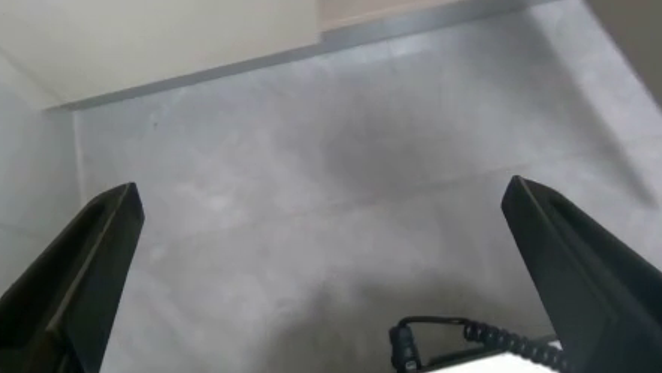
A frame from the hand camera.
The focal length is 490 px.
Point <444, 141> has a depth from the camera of 77.1 cm.
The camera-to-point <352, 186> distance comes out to 74.6 cm.
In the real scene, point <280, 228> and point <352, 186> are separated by 12.5 cm, point to point.
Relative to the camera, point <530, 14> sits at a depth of 83.8 cm.
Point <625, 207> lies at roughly 74.4 cm from the camera.
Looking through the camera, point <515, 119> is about 78.3 cm away.
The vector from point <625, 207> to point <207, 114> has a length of 63.7 cm.
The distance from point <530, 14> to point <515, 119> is 18.8 cm.
